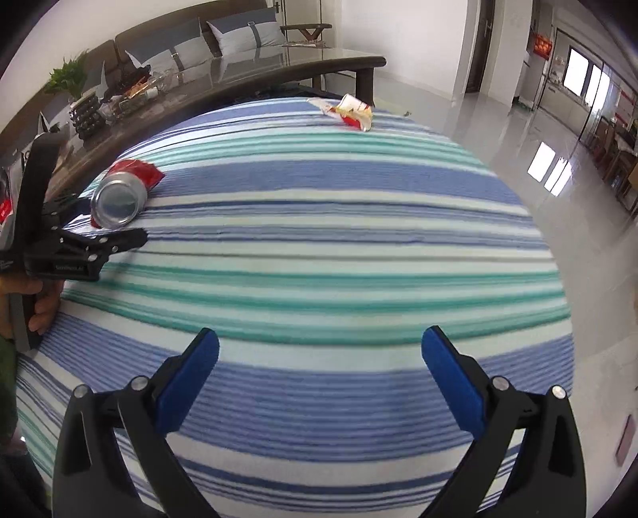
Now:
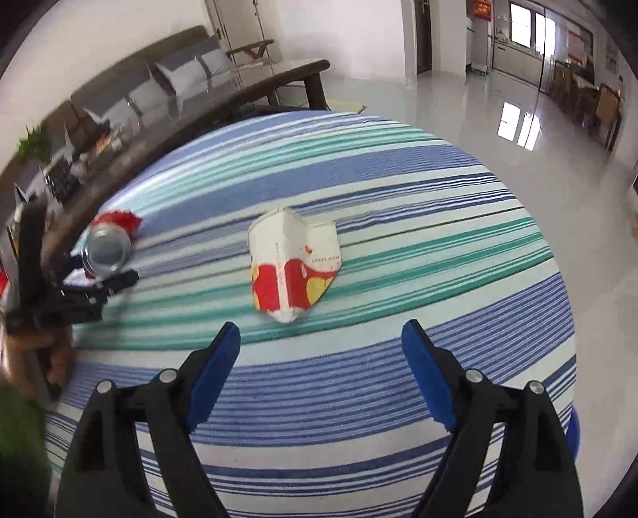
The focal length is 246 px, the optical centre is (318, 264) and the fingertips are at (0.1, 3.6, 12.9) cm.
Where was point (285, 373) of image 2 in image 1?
[290, 384]
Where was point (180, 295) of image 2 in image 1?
[189, 270]
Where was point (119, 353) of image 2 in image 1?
[111, 316]
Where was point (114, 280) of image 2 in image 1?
[121, 237]
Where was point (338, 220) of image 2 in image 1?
[379, 229]
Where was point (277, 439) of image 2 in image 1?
[271, 449]
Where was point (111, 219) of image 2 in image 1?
[131, 168]
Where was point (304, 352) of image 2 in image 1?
[314, 366]
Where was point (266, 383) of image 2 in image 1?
[272, 389]
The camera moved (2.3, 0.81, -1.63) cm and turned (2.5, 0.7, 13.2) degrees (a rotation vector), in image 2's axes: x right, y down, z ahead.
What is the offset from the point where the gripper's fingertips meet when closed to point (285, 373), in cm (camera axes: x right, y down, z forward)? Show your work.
Match in image 1: (290, 384)
Lens distortion: too large to triangulate
Depth ≈ 15.1 cm
Right of the camera ≈ -2.2 cm
Down from the camera ≈ 7.2 cm
Offset = (right, down, depth) - fingertips = (-2.2, 7.2, 15.1) - (0.1, 3.6, 12.9) = (-2.3, 3.6, 2.2) cm
Between the fingers? no
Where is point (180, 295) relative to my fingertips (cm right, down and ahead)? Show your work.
Match in image 1: (189, 270)
Lens distortion: too large to triangulate
Depth ≈ 20.1 cm
Right of the camera ≈ -12.8 cm
Down from the camera ≈ 2.9 cm
Offset = (right, down, depth) - fingertips = (-12.8, 2.9, 20.1) - (0.1, 3.6, 12.9) = (-12.9, -0.7, 7.2) cm
Between the fingers? no
